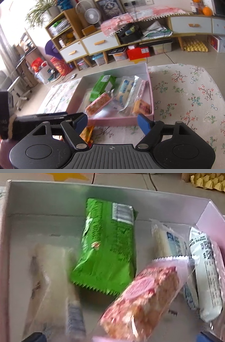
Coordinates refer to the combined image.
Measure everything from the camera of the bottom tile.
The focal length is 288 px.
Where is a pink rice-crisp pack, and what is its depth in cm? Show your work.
Position in the image: (143, 303)
Endpoints: (124, 290), (161, 315)
Apparent size = √((161 - 124)² + (315 - 290)²) = 45 px
Physical size ≈ 3.4 cm
Depth = focal length · physical size / apparent size = 288 · 3.4 / 45 = 21.8 cm
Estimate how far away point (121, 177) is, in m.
1.07
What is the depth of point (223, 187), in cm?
120.1
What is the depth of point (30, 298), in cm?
22.8
